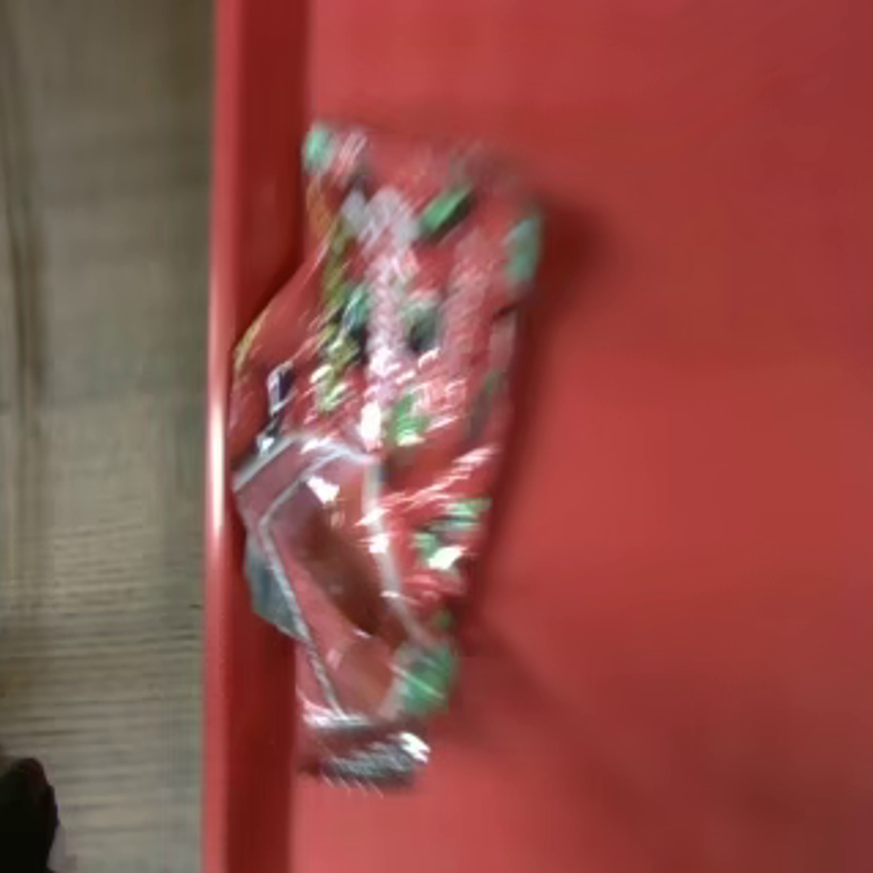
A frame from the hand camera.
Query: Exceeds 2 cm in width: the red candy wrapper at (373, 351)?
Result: Yes.
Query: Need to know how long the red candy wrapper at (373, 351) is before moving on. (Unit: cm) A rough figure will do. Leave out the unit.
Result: 13
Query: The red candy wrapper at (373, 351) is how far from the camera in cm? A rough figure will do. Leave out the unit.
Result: 17
